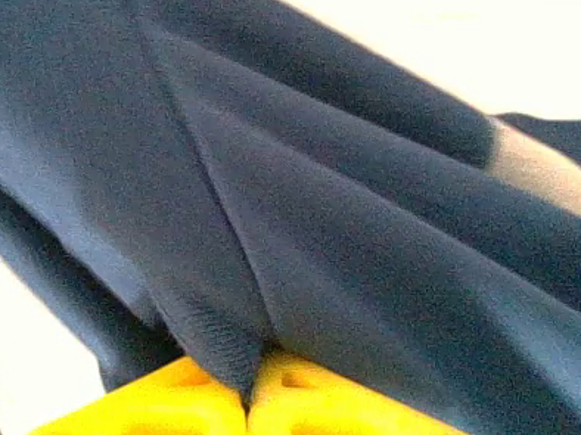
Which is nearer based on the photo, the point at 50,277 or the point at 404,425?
the point at 404,425

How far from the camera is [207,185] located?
9.1 centimetres

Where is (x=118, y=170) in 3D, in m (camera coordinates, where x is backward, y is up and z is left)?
(-0.088, 0.007, 0.027)

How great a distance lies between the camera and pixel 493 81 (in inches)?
13.20

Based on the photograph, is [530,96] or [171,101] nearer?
[171,101]

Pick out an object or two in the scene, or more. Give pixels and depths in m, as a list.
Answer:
- cloth [289, 188]: 0.097 m

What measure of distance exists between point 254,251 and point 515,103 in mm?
275

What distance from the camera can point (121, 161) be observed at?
8.8 cm

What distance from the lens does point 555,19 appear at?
329mm

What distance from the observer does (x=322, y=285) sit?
3.72 inches

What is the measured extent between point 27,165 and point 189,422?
0.047 m

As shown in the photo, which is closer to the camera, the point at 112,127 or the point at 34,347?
the point at 112,127

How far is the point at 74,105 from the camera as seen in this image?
8.8 centimetres

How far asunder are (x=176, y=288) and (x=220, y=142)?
0.081 feet

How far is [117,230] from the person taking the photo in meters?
0.087

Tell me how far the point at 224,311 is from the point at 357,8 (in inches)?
14.47

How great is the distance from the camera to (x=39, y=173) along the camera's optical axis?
0.088 meters

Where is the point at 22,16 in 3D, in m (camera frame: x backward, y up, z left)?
(-0.088, 0.032, 0.043)
